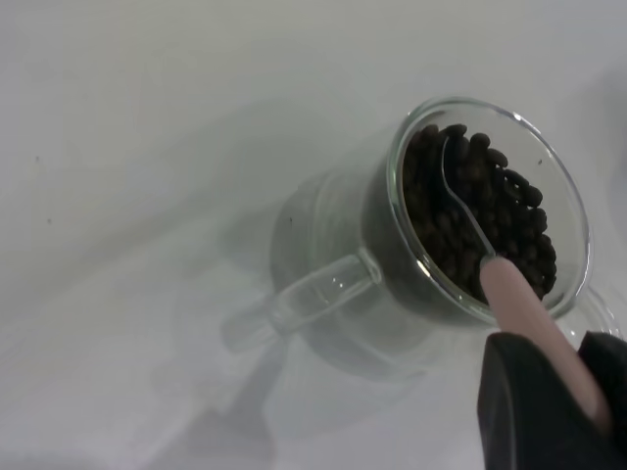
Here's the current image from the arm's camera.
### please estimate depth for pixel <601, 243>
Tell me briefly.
Pixel <601, 243> sits about 35.4 cm away.

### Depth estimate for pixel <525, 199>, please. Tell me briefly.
Somewhere near 23.0 cm.

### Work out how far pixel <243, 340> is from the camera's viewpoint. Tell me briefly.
Roughly 24.3 cm from the viewpoint.

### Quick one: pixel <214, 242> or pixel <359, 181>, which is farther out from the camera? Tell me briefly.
Farther: pixel <359, 181>

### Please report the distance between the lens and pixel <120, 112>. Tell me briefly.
Depth: 25.6 cm.

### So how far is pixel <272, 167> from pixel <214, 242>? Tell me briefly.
About 4.9 cm.

